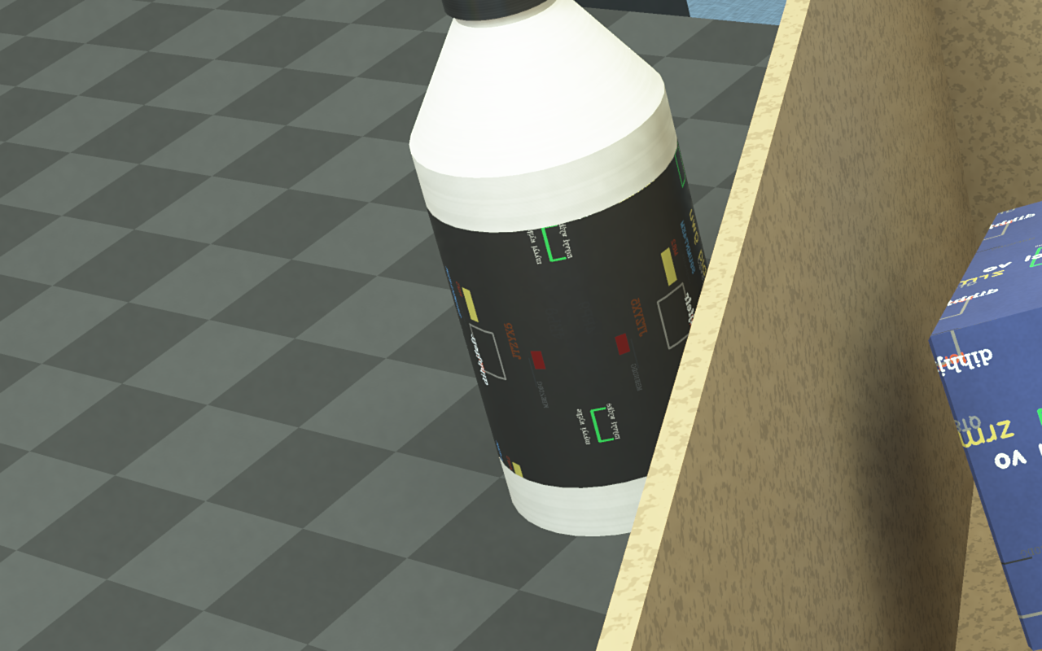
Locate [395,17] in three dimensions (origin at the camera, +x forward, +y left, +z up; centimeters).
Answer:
(101.6, 4.8, 11.8)

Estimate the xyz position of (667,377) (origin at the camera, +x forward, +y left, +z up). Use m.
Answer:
(0.655, -0.036, -0.013)

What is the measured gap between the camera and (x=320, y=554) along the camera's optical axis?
697 mm

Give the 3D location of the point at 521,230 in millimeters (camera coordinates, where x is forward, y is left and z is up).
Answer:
(630, 0, 23)

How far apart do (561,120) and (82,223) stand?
0.338 m

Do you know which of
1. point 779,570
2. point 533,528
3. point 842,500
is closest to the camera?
point 779,570

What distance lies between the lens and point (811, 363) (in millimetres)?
468

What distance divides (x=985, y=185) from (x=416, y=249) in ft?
0.708

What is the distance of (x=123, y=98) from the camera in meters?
1.012

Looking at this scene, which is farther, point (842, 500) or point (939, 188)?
point (939, 188)

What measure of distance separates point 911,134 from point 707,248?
0.190 m

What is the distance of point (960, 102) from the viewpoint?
0.677 m

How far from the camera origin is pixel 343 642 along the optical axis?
0.659 m

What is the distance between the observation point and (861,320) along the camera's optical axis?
52.1 cm

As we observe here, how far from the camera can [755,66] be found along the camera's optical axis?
35.35 inches

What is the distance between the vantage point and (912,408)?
56.9 centimetres

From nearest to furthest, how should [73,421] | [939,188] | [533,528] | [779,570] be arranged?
[779,570]
[939,188]
[533,528]
[73,421]

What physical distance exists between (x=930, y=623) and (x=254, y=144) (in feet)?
1.440

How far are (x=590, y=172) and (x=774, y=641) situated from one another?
0.739 feet

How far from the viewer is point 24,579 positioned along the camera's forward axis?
72.2cm

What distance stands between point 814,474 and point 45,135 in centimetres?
59.2

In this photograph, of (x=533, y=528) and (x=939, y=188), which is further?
(x=533, y=528)
